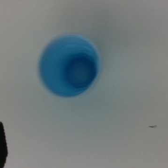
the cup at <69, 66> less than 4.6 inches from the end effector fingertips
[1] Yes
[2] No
[2]
